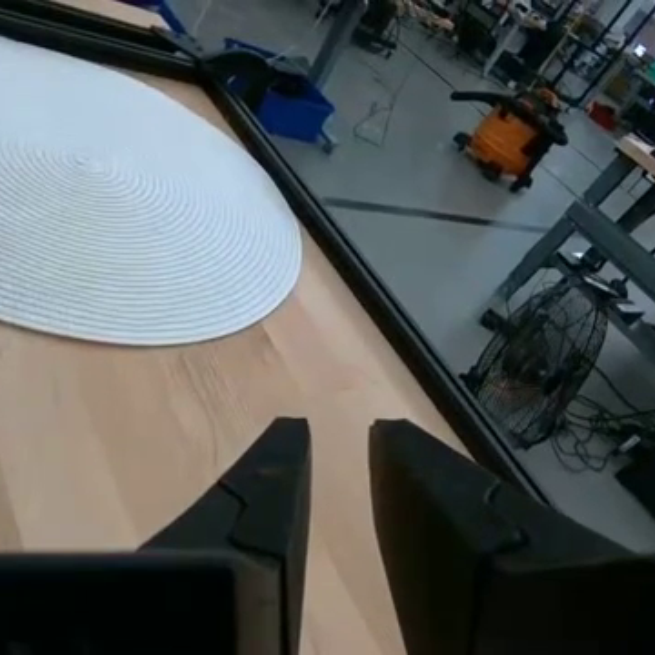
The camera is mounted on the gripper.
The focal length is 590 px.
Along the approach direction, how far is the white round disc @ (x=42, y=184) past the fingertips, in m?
0.324
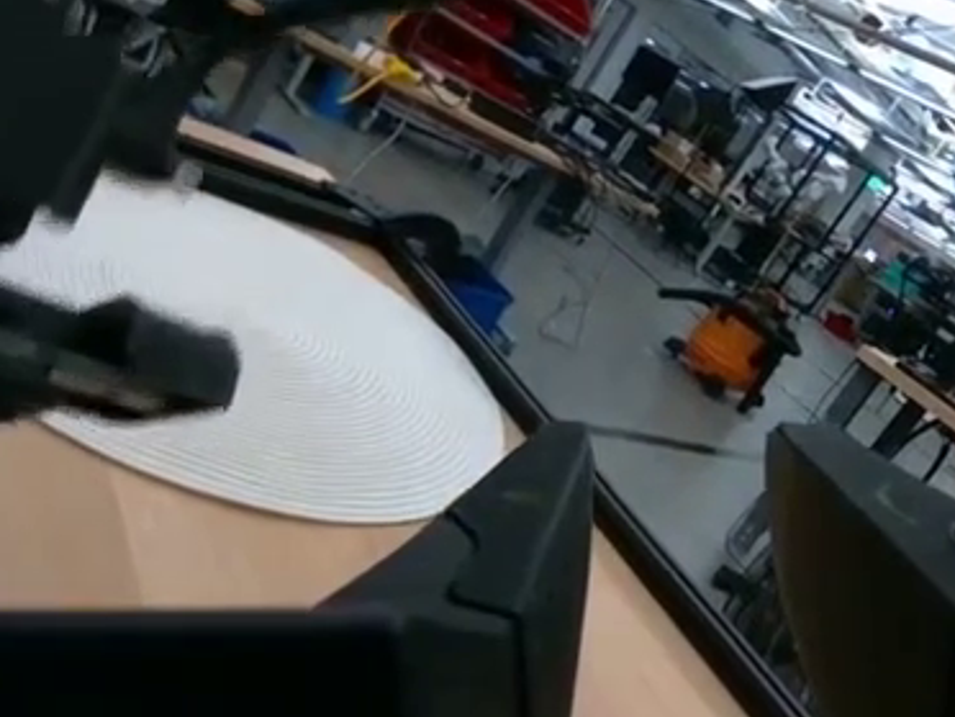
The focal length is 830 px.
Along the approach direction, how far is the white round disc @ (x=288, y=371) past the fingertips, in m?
0.357
